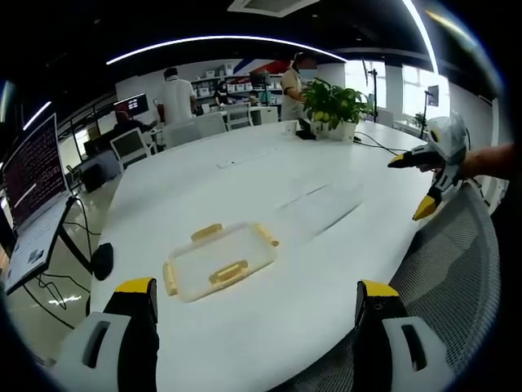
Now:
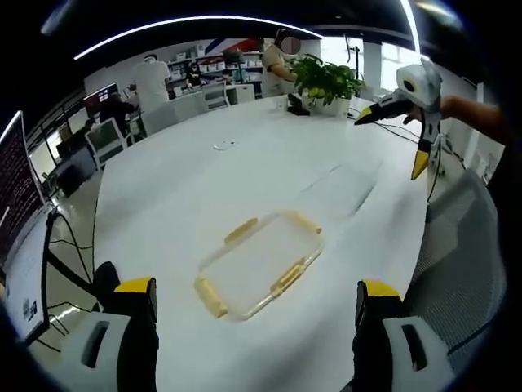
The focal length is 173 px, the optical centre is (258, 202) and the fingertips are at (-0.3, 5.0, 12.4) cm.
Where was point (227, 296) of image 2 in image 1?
[181, 282]
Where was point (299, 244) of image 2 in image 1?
[253, 252]
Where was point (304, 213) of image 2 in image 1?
[266, 226]
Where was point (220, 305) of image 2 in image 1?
[171, 285]
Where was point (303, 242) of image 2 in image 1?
[257, 250]
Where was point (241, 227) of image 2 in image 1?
[206, 229]
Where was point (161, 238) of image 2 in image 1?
[152, 232]
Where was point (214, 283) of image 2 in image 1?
[175, 269]
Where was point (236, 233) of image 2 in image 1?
[201, 234]
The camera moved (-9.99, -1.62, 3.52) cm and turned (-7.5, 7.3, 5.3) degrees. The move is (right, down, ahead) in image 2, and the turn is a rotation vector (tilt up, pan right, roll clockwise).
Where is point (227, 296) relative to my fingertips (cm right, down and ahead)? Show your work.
Same point in image 1: (181, 282)
Lens distortion: too large to triangulate
Estimated depth ≈ 20.3 cm
Right of the camera ≈ -4.1 cm
Down from the camera ≈ 12.6 cm
Offset = (right, down, depth) − fingertips = (-4.1, 12.6, 20.3) − (-0.3, 5.0, 12.4) = (-3.8, 7.6, 7.9) cm
Between the fingers? no
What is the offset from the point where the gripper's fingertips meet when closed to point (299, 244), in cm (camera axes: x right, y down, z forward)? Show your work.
Same point in image 1: (253, 252)
Lens distortion: small
Without the rotation = (253, 252) rotated by (7.5, -7.3, -5.3) degrees = (235, 230)
Parallax in x = 235 − 299 = -64 px
Pixels from centre = 235 − 258 = -23 px
Depth = (focal length × move right − pixels from centre × move ahead) ÷ parallax = (173 × (-9.99) − (-23) × 3.52) ÷ (-64) = (-1728.27 − (-80.96)) ÷ (-64) = -1647.31 ÷ (-64) = 25.7 cm
Right of the camera ≈ 6.5 cm
Down from the camera ≈ 6.6 cm
Offset = (right, down, depth) − fingertips = (6.5, 6.6, 25.7) − (-0.3, 5.0, 12.4) = (6.8, 1.6, 13.3) cm
Between the fingers? no
